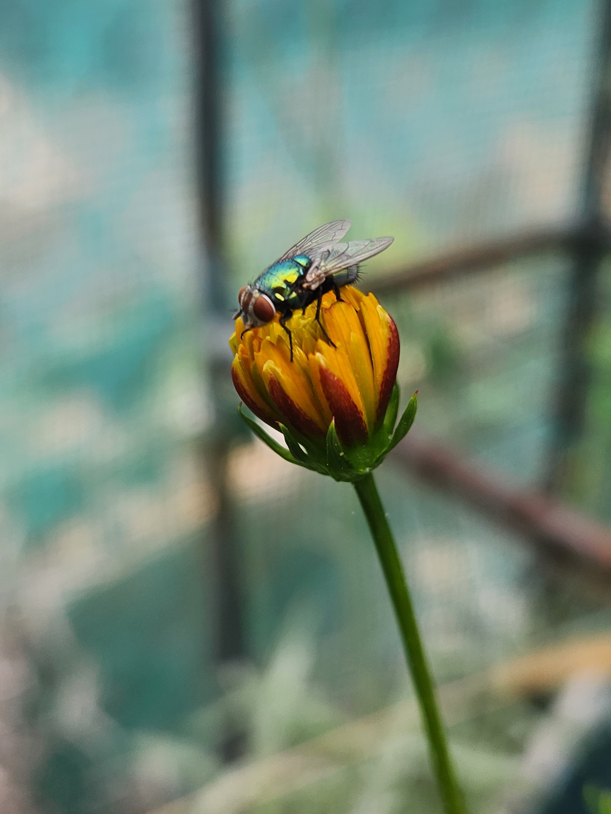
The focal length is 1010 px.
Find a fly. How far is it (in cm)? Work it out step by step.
Pixel: (305, 276)
Edges: (234, 318), (393, 238)
Apparent span = sqrt((393 - 234)^2 + (318 - 238)^2) = 178 px
Real span ≈ 1.1 cm
Depth = focal length * real span / apparent span = 1010 * 1.1 / 178 = 6.2 cm
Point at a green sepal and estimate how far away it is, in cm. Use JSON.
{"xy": [266, 437], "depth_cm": 5.4}
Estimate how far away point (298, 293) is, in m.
0.06
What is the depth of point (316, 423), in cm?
5.4
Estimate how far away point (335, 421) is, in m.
0.05
